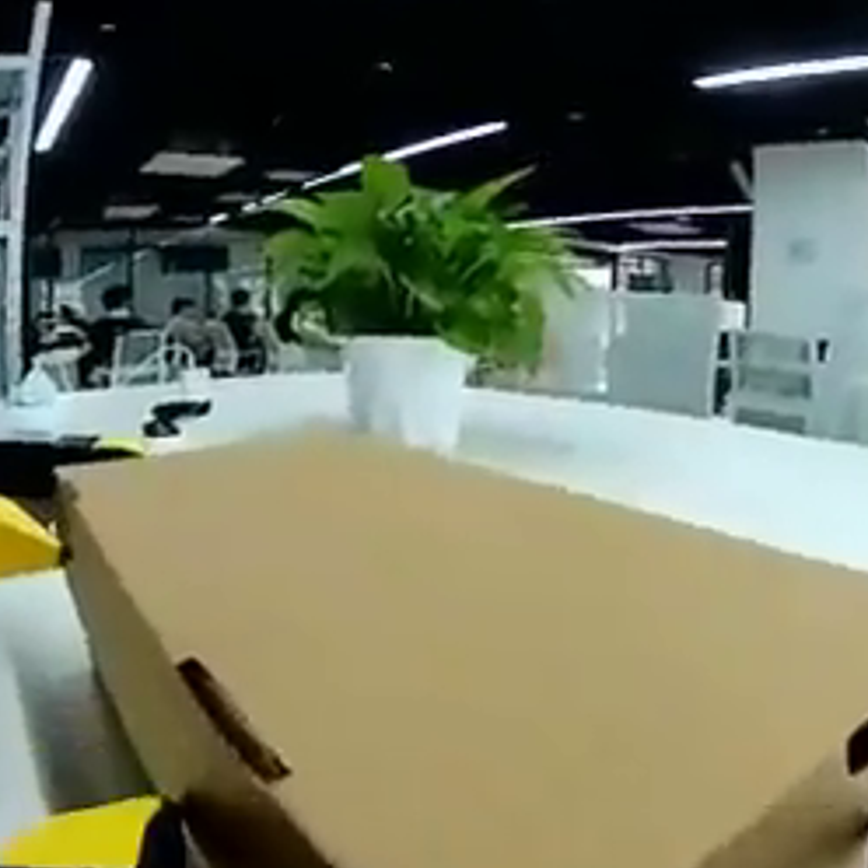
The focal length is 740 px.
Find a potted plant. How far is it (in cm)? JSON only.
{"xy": [425, 278], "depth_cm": 76.8}
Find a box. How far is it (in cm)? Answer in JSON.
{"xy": [533, 761], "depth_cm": 9.3}
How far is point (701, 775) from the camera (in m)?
0.09
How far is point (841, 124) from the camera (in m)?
4.34
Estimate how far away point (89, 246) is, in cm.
526.2
